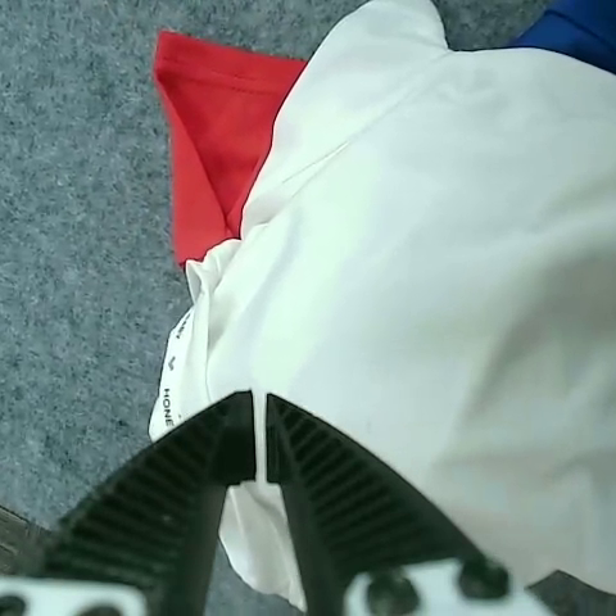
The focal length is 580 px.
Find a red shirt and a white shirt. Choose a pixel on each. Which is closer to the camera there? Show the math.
Red shirt: at (217, 143), depth ≈ 25.8 cm
White shirt: at (454, 284), depth ≈ 16.2 cm
Compare the depths: 16.2 < 25.8
Closer: white shirt
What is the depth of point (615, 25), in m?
0.199
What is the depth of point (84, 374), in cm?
29.9
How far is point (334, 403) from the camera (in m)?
0.167
